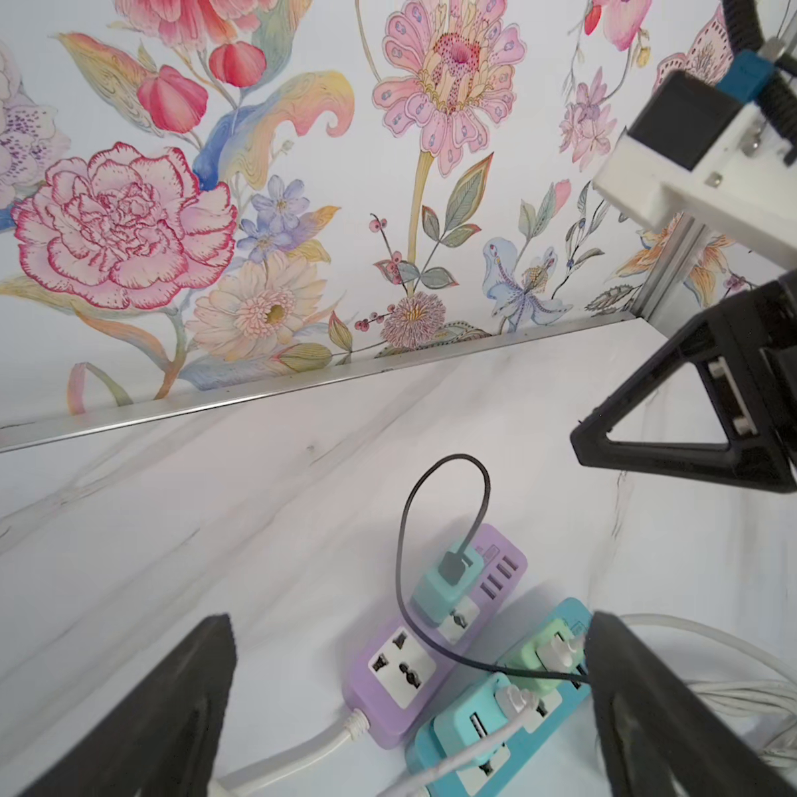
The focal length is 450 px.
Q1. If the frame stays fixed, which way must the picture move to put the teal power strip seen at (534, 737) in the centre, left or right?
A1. Left

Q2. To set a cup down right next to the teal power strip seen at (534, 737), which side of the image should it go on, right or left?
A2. Right

